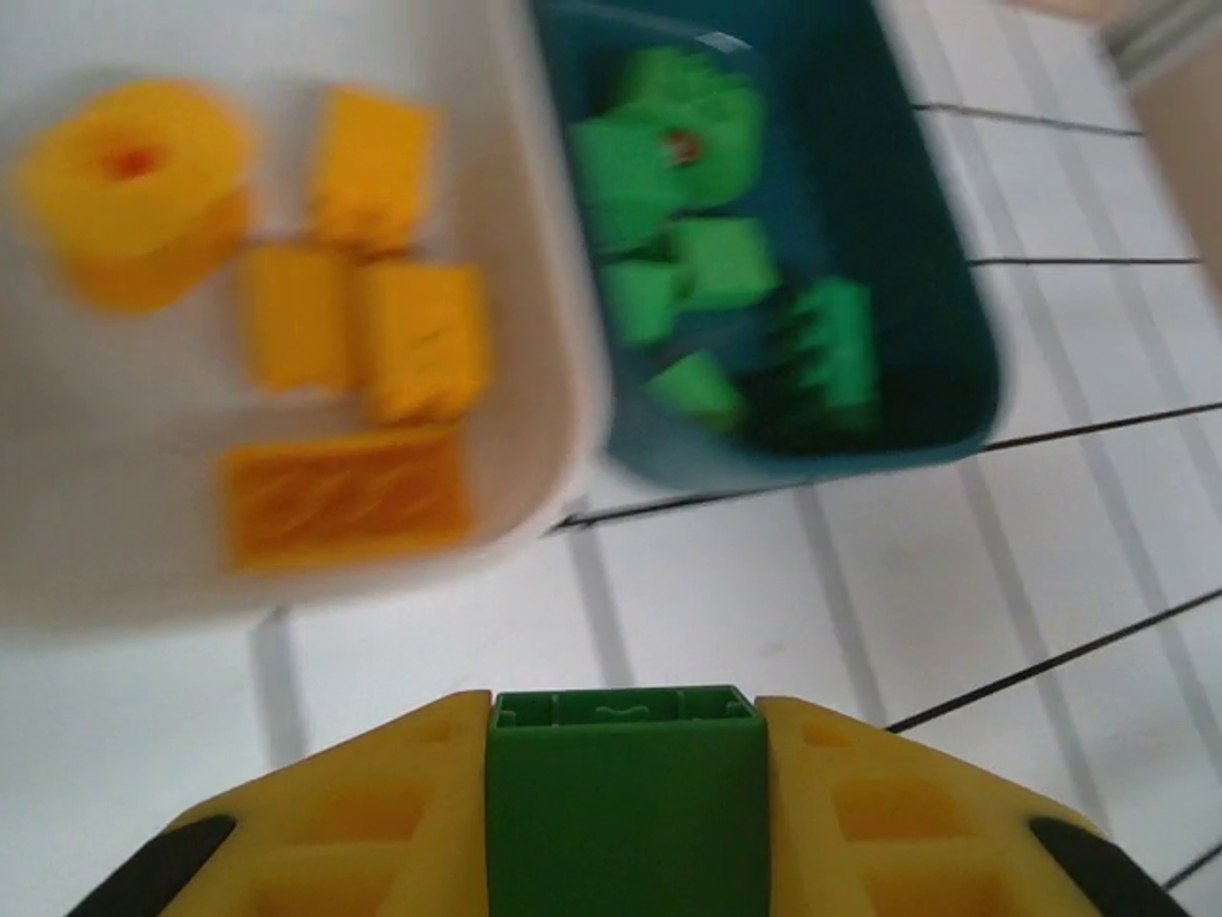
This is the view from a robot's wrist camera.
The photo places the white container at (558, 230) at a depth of 8.2 inches.
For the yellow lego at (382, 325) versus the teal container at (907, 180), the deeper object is the teal container.
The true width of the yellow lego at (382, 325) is 1.4 inches.
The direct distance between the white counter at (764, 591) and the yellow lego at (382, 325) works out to 6.4 inches.
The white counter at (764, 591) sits 11.0 inches from the camera.
